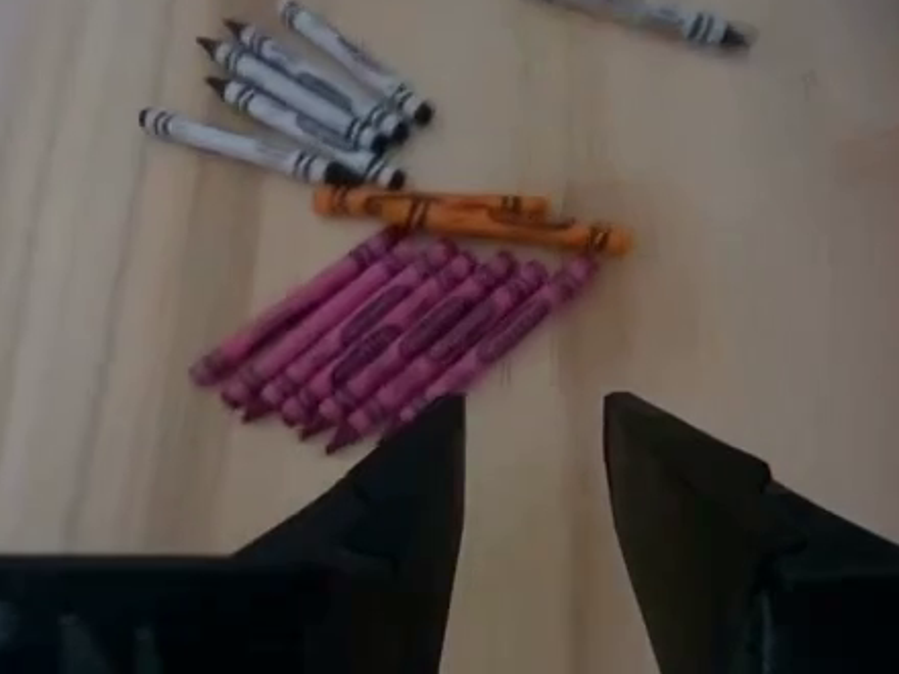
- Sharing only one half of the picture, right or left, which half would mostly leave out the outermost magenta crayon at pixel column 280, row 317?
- right
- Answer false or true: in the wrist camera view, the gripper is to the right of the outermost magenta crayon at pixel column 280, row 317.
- true
